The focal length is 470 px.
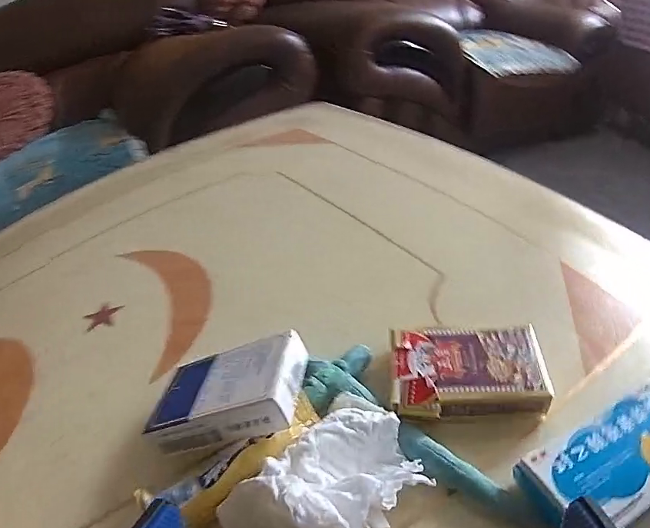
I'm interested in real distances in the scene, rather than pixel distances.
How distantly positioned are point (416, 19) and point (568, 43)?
33.50 inches

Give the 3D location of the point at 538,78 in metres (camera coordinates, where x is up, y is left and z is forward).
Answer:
(0.720, -0.740, 1.515)

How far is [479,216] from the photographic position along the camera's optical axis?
1.444 feet

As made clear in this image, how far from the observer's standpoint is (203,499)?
0.669 feet

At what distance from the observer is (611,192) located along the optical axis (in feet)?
4.880

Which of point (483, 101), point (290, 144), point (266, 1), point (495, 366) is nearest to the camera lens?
point (495, 366)

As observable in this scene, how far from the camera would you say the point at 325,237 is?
430 millimetres

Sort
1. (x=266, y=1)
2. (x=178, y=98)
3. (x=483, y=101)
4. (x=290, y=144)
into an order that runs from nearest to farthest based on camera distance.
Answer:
(x=290, y=144)
(x=178, y=98)
(x=483, y=101)
(x=266, y=1)

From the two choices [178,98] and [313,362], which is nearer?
[313,362]

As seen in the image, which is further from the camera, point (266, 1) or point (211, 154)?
point (266, 1)

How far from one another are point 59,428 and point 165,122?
0.925 metres

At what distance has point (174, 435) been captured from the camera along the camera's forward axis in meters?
0.231

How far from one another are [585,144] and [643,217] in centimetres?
66.5

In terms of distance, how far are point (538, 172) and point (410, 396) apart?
161.0 cm

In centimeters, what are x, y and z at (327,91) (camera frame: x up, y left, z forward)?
(51.6, 0.1, 133.7)

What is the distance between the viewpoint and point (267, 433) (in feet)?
0.725

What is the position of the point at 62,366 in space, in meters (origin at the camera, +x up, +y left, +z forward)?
(-0.070, 0.213, 0.333)

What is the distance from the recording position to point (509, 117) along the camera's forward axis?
1574mm

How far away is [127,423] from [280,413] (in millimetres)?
129

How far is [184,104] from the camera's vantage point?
106.5 centimetres

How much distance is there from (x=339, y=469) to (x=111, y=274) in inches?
12.71

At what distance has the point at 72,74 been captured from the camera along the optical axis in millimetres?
1301

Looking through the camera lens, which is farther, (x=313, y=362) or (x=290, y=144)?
(x=290, y=144)
